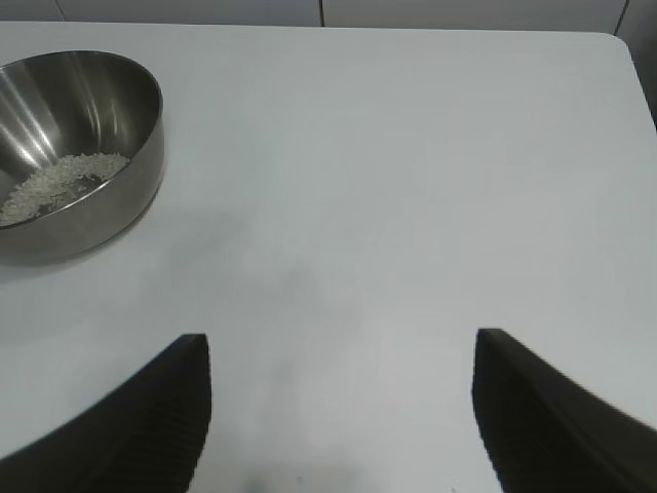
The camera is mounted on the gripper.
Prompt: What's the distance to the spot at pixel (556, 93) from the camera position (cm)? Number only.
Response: 48.3

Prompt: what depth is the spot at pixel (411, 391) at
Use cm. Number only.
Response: 29.3

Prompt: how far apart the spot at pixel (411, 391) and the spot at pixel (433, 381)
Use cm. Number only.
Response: 1.5

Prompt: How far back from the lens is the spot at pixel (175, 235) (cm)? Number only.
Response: 37.2

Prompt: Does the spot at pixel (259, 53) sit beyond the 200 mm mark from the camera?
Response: Yes.

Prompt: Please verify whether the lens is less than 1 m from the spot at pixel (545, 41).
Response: Yes.

